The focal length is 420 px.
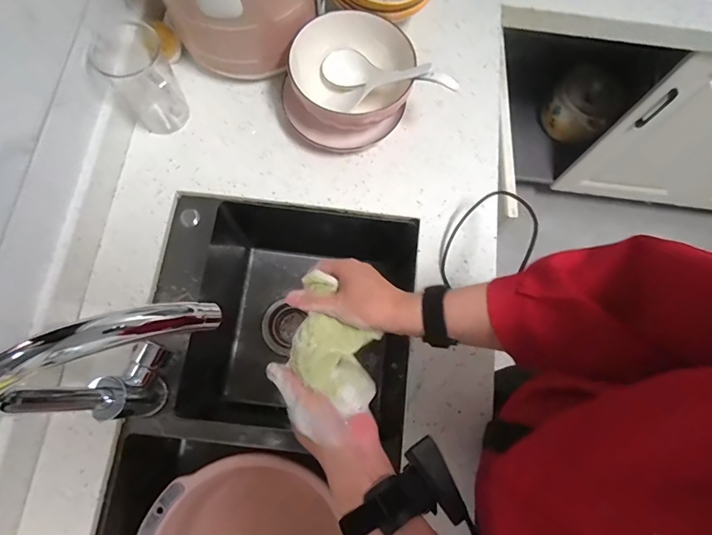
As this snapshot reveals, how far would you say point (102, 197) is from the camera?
60.3cm

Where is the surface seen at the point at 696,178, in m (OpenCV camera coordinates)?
(1.005, -0.262, 1.238)

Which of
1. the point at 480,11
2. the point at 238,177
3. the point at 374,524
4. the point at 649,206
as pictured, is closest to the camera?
the point at 374,524

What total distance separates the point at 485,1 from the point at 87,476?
960mm

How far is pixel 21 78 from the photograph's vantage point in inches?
18.42

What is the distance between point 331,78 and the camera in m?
0.664

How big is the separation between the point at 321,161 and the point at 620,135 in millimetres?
903

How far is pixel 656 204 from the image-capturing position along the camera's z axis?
1407 mm

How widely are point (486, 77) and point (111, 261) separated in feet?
2.141

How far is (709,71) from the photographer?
0.840 m

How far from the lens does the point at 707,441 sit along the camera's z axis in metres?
0.214

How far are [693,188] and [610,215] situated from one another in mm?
239

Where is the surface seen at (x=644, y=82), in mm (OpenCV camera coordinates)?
(844, -539, 1225)

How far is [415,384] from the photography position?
57.0 centimetres

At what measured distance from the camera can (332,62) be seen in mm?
650

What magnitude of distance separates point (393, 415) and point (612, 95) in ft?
4.016

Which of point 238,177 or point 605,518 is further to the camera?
point 238,177

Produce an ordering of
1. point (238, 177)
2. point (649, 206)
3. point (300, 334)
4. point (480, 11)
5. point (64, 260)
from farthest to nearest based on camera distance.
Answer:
point (649, 206) → point (480, 11) → point (238, 177) → point (64, 260) → point (300, 334)

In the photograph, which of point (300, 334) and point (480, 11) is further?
point (480, 11)

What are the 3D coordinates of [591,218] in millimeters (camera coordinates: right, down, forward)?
(812, -168, 1443)

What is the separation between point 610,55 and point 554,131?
25.8 centimetres

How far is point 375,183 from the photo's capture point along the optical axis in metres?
0.645
